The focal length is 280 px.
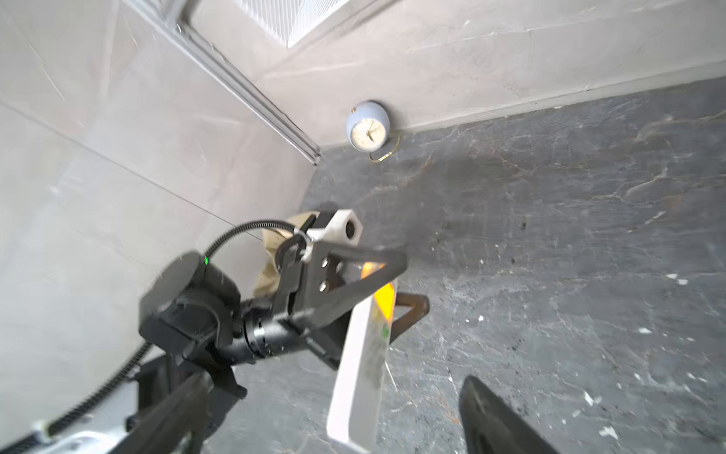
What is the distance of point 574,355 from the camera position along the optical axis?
30.2 centimetres

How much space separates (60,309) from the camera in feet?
1.489

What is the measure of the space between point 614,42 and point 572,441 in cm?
40.9

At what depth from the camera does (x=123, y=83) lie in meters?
0.500

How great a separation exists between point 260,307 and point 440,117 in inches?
18.12

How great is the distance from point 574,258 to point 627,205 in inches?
2.87

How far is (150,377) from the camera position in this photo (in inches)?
9.25

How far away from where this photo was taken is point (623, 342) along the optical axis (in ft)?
0.946

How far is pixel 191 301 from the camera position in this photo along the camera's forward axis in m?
0.203

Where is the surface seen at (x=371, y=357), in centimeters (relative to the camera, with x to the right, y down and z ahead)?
(0.4, 8.1, 18.8)

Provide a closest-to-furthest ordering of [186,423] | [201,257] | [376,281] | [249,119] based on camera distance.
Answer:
1. [186,423]
2. [376,281]
3. [201,257]
4. [249,119]

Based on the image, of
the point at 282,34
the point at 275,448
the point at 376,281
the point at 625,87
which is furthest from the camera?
the point at 275,448

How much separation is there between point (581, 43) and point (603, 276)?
0.266 metres

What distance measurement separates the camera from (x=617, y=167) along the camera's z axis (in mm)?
350

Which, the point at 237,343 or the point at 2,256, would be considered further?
the point at 2,256

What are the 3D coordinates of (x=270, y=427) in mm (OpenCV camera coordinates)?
(-165, 330, 484)

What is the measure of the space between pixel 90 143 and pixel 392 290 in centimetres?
60.7

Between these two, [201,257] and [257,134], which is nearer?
[201,257]

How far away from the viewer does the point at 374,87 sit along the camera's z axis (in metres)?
0.547

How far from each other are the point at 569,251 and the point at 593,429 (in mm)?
161

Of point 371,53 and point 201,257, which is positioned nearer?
point 201,257

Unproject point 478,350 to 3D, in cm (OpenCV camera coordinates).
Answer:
(13.5, 13.8, 35.0)

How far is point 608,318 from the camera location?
0.300 m
